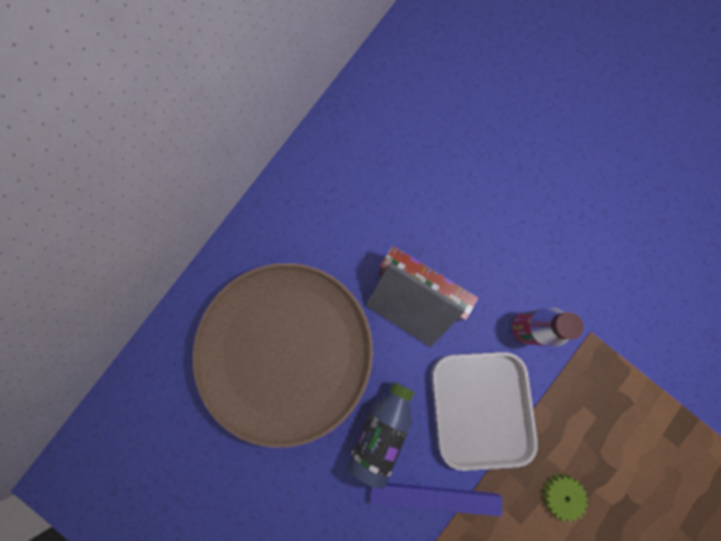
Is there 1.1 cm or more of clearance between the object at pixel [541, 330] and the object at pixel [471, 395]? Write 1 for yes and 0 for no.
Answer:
1
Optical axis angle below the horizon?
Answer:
79°.
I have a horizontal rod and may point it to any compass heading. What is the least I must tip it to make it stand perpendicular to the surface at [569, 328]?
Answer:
89°.
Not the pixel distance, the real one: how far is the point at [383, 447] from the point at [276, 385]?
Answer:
16.2 cm.
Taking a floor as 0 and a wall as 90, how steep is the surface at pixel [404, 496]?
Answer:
0°.
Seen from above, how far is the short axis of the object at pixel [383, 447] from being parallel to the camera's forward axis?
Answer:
65°.
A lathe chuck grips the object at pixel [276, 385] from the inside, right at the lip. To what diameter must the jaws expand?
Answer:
22.7 cm.
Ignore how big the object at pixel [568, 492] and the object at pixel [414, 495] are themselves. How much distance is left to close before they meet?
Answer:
5.5 cm.
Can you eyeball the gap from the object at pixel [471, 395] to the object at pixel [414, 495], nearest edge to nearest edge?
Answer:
2.9 cm.
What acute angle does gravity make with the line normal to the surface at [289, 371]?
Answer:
0°.
